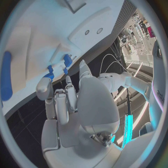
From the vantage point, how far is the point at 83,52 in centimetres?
20.4

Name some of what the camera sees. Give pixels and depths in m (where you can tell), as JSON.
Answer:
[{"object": "long blue cylinder", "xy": [6, 75]}, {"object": "blue peg", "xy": [67, 59], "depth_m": 0.121}]

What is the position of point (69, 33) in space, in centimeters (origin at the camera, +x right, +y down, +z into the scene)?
(-2.5, -8.1, 7.2)

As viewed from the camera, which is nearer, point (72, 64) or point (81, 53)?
point (81, 53)

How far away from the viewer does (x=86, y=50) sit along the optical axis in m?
0.20

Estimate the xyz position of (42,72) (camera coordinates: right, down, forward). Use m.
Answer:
(-0.124, -0.027, 0.115)

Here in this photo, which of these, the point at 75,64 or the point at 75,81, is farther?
the point at 75,81

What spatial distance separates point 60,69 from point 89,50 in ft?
0.56

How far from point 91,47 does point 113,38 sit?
22.7cm

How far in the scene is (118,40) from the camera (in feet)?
1.30

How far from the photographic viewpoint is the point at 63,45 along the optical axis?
8.9cm

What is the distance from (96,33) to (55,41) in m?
0.12

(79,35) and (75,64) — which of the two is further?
(75,64)

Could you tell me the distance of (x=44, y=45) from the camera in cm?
5.5

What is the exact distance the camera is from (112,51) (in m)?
0.53

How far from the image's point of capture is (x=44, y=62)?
0.297ft

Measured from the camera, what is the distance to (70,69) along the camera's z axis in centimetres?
35.0

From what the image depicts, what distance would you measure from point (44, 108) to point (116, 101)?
3.74 meters
